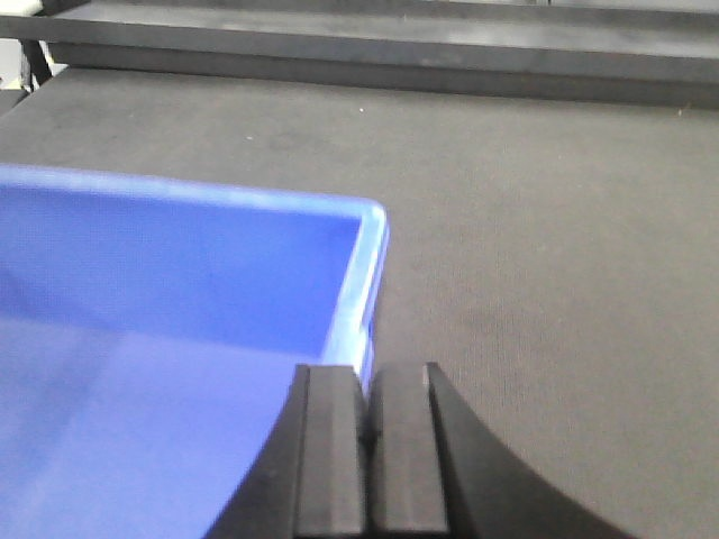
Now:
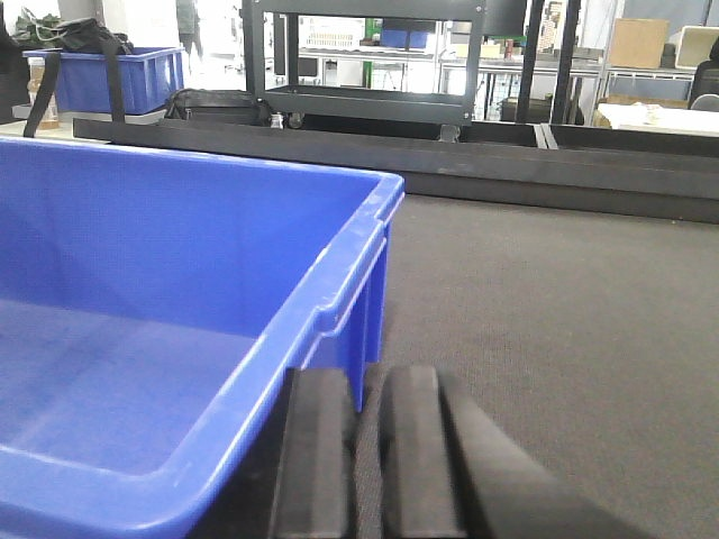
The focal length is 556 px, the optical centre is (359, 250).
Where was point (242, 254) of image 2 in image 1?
[215, 282]
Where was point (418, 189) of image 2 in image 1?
[399, 82]
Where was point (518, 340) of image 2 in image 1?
[511, 318]
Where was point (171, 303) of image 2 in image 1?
[148, 321]
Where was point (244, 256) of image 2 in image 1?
[218, 284]
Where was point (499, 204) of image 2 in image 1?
[491, 100]
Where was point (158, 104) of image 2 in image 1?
out of view
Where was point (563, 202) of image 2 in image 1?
[561, 94]
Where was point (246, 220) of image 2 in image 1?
[215, 252]
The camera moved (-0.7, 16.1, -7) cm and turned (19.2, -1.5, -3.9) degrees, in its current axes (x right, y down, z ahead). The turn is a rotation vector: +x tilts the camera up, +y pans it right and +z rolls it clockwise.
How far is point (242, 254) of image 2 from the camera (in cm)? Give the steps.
Same point in image 1: (215, 282)
Lens distortion: small
With the camera's turn undone = (215, 282) rotated by (-19.2, 1.5, 3.9) degrees = (211, 469)
Disparity in y = 469 − 254 = 215 px
Pixels from centre = 469 − 250 = 219 px
Depth = (focal length × move down − pixels from centre × move ahead) ÷ disparity = (556 × 16.1 − 219 × (-7)) ÷ 215 = (8951.6 − (-1533)) ÷ 215 = 10484.6 ÷ 215 = 48.8 cm
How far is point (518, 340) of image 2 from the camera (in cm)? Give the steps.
Same point in image 1: (511, 318)
Lens distortion: small
With the camera's turn undone = (511, 318) rotated by (-19.2, 1.5, 3.9) degrees = (532, 537)
Disparity in y = 537 − 340 = 197 px
Pixels from centre = 537 − 250 = 287 px
Depth = (focal length × move down − pixels from centre × move ahead) ÷ disparity = (556 × 16.1 − 287 × (-7)) ÷ 197 = (8951.6 − (-2009)) ÷ 197 = 10960.6 ÷ 197 = 55.6 cm
